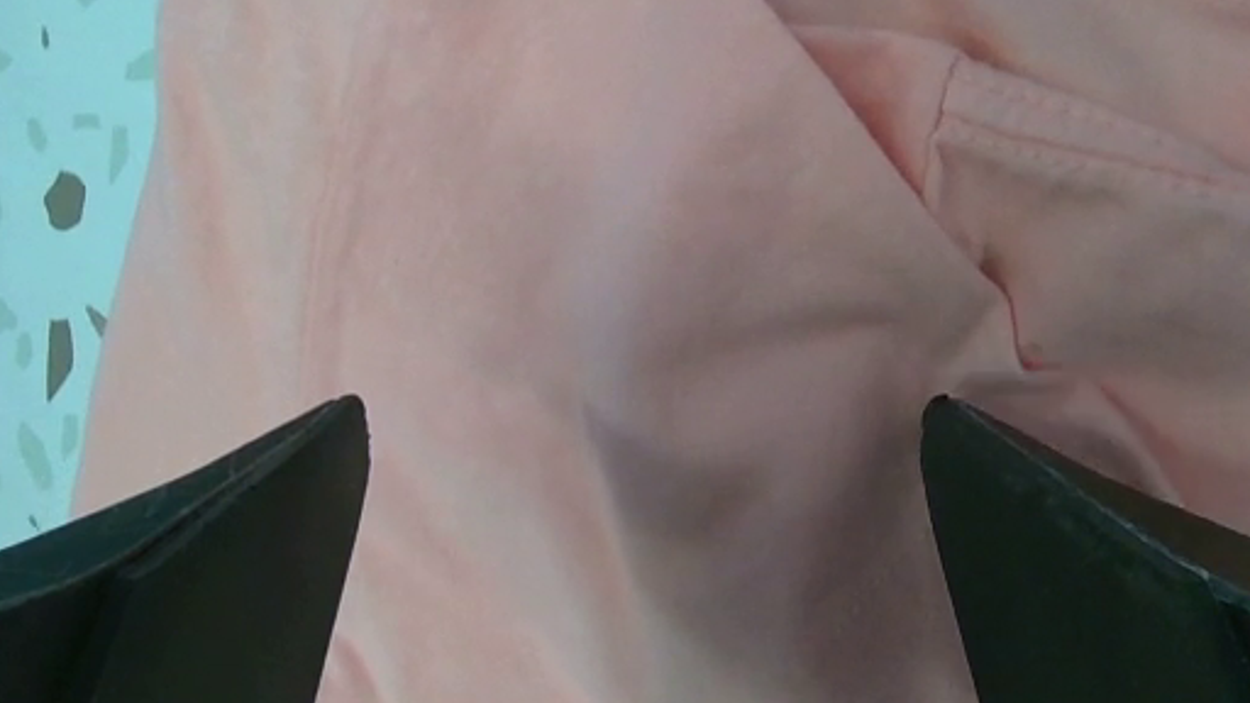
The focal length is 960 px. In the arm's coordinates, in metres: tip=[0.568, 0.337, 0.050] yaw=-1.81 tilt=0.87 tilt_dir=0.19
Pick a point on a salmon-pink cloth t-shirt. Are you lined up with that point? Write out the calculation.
Salmon-pink cloth t-shirt: pixel (677, 86)
Where the gripper would land if lowered straight down: (686, 394)
Error right in the image ≈ -0.001 m
Error up in the image ≈ 0.051 m
Image right, in the arm's axes = (cos(yaw), sin(yaw)) = (cos(-1.81), sin(-1.81)) = (-0.237, -0.972)
Image up, in the arm's axes = (-sin(yaw), cos(yaw)) = (0.972, -0.237)
Move = error right × image right + error up × image up = -0.001 × (-0.237, -0.972) + 0.051 × (0.972, -0.237) = (0.050, -0.011) m
New position = tip + move = (0.568, 0.337) + (0.050, -0.011) = (0.618, 0.326) m
Length of the move = √(0.050² + (-0.011)²) = 0.051 m
Lined up (within 0.02 m)? 0.051 ≥ 0.02, so no
